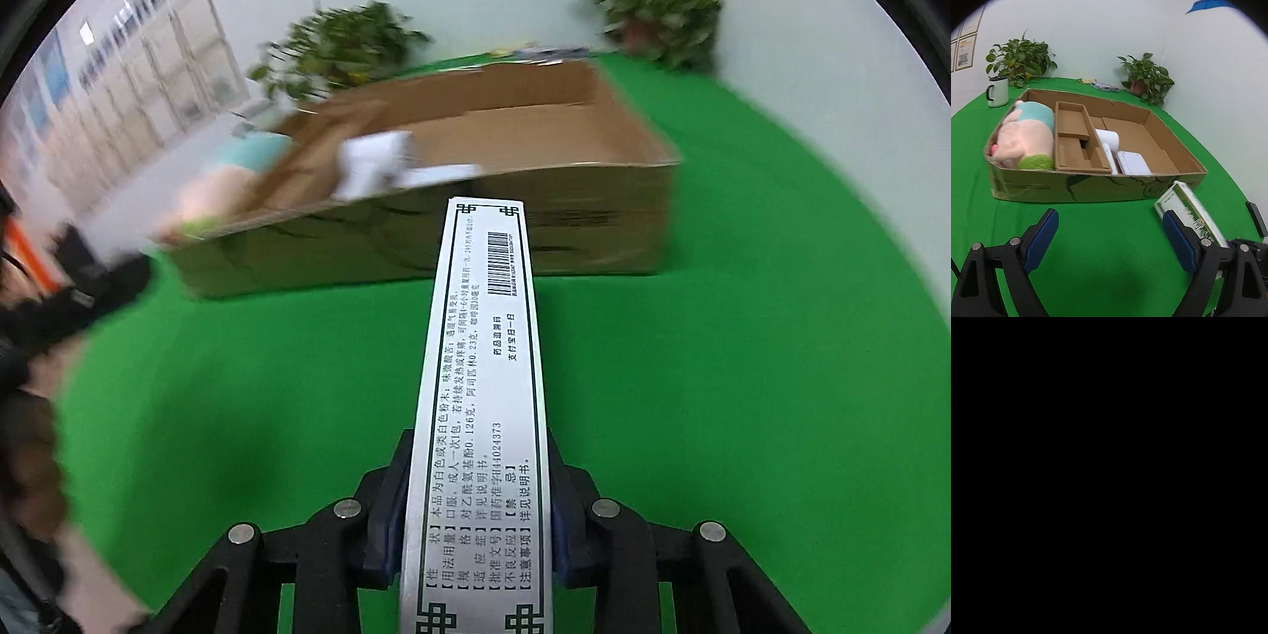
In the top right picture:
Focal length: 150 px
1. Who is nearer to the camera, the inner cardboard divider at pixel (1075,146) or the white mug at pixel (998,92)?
The inner cardboard divider, by the look of it.
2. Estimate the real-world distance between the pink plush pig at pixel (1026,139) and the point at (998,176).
Roughly 6 cm in a straight line.
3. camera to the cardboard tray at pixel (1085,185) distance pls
Around 20 cm.
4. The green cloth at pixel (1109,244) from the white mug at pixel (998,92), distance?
They're about 56 cm apart.
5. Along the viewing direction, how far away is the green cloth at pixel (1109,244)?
18 cm.
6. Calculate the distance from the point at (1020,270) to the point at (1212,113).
About 88 cm, straight-line.
